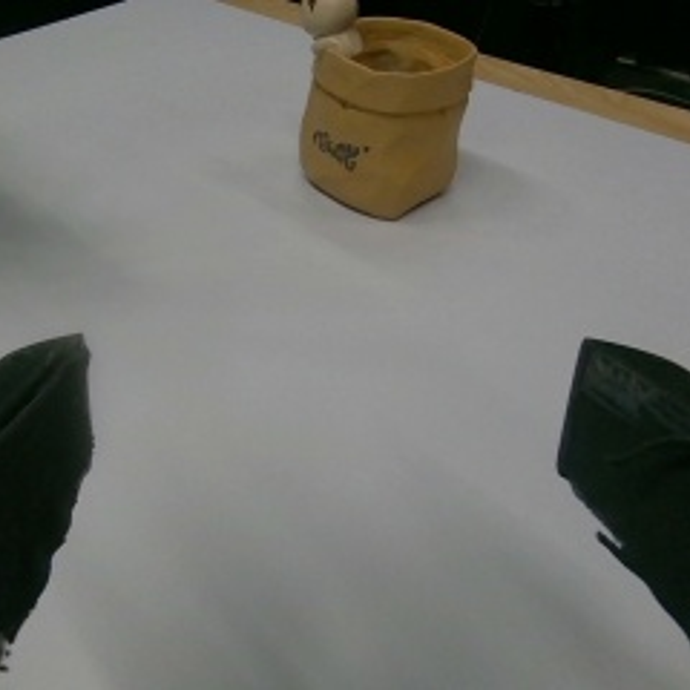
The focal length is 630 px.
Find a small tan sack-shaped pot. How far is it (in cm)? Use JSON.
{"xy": [389, 119], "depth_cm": 28.8}
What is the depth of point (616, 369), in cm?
8.1
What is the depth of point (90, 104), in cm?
44.6
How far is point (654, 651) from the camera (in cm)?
17.2
